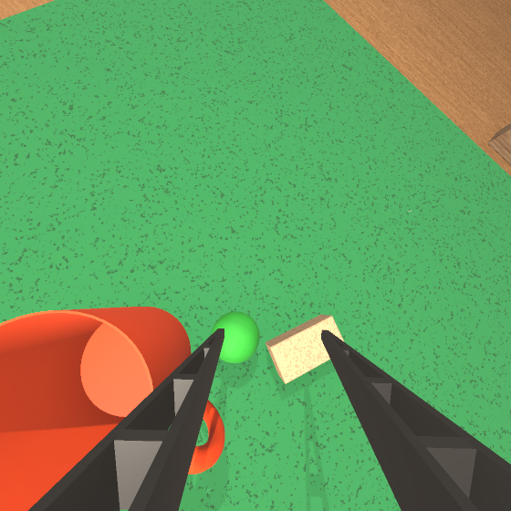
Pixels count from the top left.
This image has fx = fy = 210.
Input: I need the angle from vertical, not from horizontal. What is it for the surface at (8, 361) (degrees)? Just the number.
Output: 0
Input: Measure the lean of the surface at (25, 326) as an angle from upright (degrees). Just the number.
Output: 0
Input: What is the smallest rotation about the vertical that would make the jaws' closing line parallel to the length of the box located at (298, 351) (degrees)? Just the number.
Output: 24
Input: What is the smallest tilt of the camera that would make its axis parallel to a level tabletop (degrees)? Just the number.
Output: 75
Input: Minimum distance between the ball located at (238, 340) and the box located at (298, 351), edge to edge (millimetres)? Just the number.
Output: 10
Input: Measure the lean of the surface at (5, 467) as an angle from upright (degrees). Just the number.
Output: 0
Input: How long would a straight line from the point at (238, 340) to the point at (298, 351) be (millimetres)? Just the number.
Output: 55
